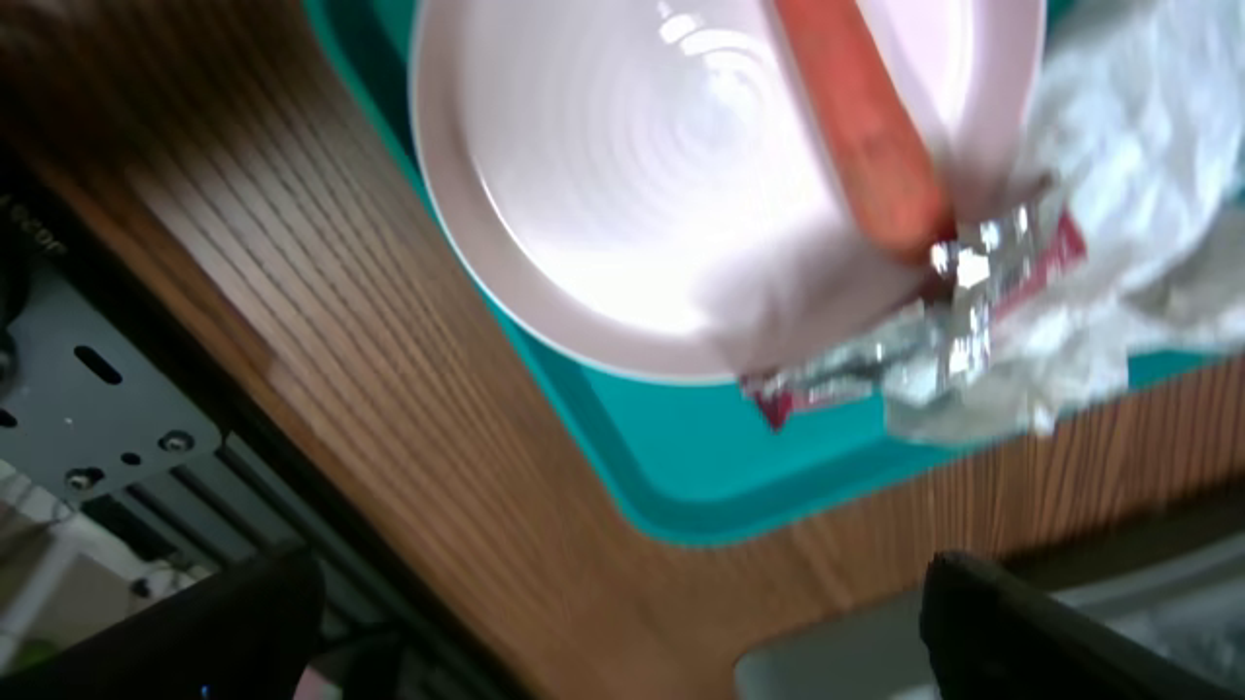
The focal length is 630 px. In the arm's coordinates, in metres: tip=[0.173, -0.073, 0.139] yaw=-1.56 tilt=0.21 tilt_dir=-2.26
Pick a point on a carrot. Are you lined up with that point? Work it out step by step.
Carrot: pixel (897, 195)
Spot straight below the gripper: (555, 217)
Error right in the image ≈ 0.103 m
Error up in the image ≈ 0.015 m
Image right, in the arm's axes = (cos(yaw), sin(yaw)) = (cos(-1.56), sin(-1.56)) = (0.011, -1.000)
Image up, in the arm's axes = (-sin(yaw), cos(yaw)) = (1.000, 0.011)
Move = error right × image right + error up × image up = 0.103 × (0.011, -1.000) + 0.015 × (1.000, 0.011) = (0.016, -0.103) m
New position = tip + move = (0.173, -0.073) + (0.016, -0.103) = (0.189, -0.176) m
Distance to move = √(0.016² + (-0.103)²) = 0.104 m
Lined up (within 0.02 m)? 0.104 ≥ 0.02, so no
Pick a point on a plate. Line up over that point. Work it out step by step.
Plate: pixel (629, 174)
Spot straight below the gripper: (555, 217)
Error right in the image ≈ 0.025 m
Error up in the image ≈ 0.014 m
Image right, in the arm's axes = (cos(yaw), sin(yaw)) = (cos(-1.56), sin(-1.56)) = (0.011, -1.000)
Image up, in the arm's axes = (-sin(yaw), cos(yaw)) = (1.000, 0.011)
Move = error right × image right + error up × image up = 0.025 × (0.011, -1.000) + 0.014 × (1.000, 0.011) = (0.014, -0.025) m
New position = tip + move = (0.173, -0.073) + (0.014, -0.025) = (0.187, -0.098) m
Distance to move = √(0.014² + (-0.025)²) = 0.029 m
Lined up already (within 0.02 m)? 0.029 ≥ 0.02, so no
